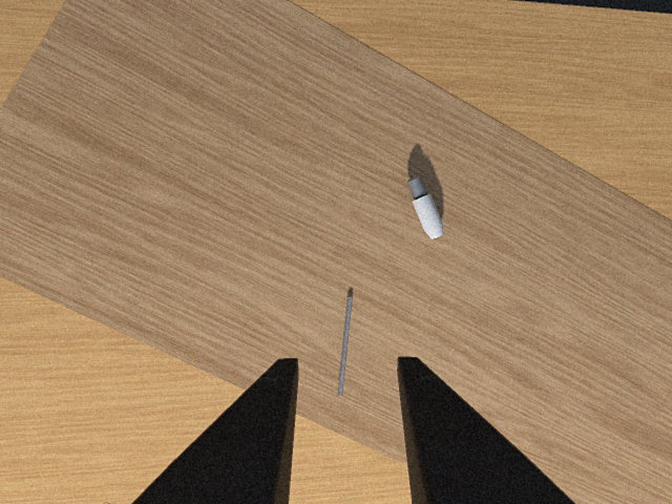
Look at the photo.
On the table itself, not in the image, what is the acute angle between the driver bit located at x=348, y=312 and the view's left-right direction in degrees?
84°.
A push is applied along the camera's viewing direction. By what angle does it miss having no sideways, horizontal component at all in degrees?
10°.
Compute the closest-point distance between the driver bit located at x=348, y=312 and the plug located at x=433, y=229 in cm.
6.4 centimeters.
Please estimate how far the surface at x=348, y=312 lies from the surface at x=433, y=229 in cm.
7.6 centimeters.
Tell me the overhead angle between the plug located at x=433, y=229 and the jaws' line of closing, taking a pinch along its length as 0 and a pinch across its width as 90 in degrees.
68°.
